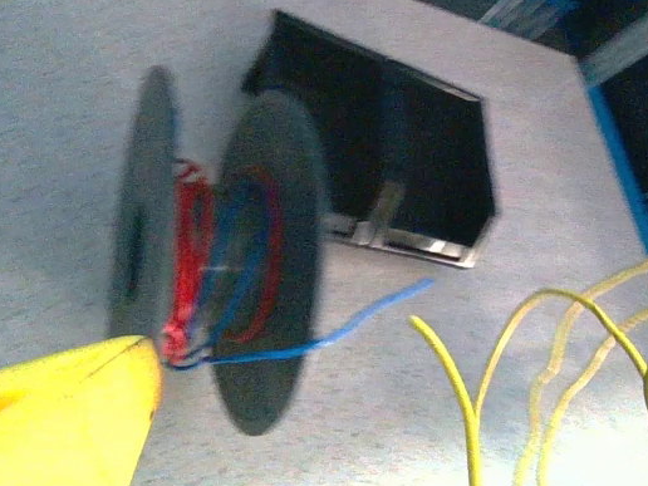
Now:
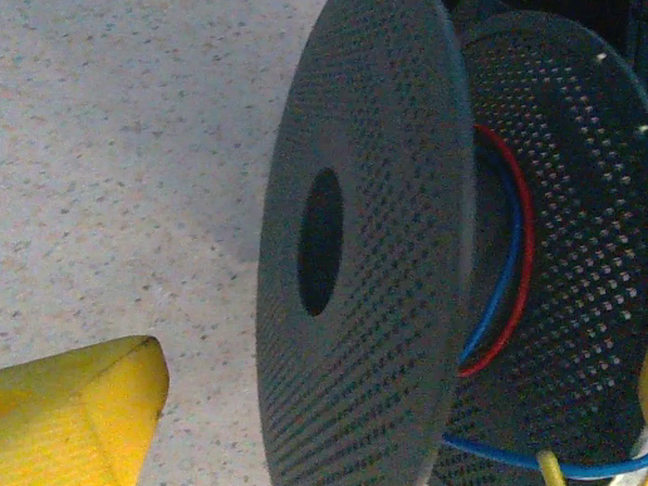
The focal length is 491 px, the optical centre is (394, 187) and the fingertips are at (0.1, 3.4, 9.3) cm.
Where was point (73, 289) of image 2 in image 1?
out of view
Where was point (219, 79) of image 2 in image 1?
[69, 156]
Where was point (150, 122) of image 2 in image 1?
[9, 192]
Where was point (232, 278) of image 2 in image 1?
[84, 306]
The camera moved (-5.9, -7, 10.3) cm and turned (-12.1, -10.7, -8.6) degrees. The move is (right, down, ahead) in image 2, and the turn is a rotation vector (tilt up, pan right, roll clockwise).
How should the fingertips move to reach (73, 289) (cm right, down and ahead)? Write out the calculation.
Match in image 1: out of view, so can't triangulate
Estimated depth: about 22.9 cm
Right of the camera: about -15.2 cm
Down from the camera: about 4.8 cm
From the fingertips = (right, down, depth) - fingertips = (-15.2, 4.8, 22.9) - (0.1, 3.4, 9.3) = (-15.3, 1.4, 13.6) cm
Between the fingers? no
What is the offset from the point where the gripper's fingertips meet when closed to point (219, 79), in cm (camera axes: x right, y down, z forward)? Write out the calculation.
Match in image 1: (69, 156)
Lens distortion: small
Corrected for the turn = (69, 156) rotated by (12.1, 10.7, 8.6) degrees = (192, 17)
Disparity in y = 17 - 79 = -62 px
Pixels from centre = 17 - 187 = -170 px
Depth = (focal length * move down - pixels from centre * move ahead) / disparity = (491 * (-7) - (-170) * 10.3) / (-62) = (-3437 - (-1751)) / (-62) = -1686 / (-62) = 27.2 cm
Right of the camera = (x - centre x) * depth / focal length = (219 - 394) * 27.2 / 491 = -9.7 cm
Down from the camera = (y - centre y) * depth / focal length = (79 - 187) * 27.2 / 491 = -6.0 cm
From the fingertips = (right, down, depth) - fingertips = (-9.7, -6.0, 27.2) - (0.1, 3.4, 9.3) = (-9.8, -9.4, 17.9) cm
Between the fingers? no
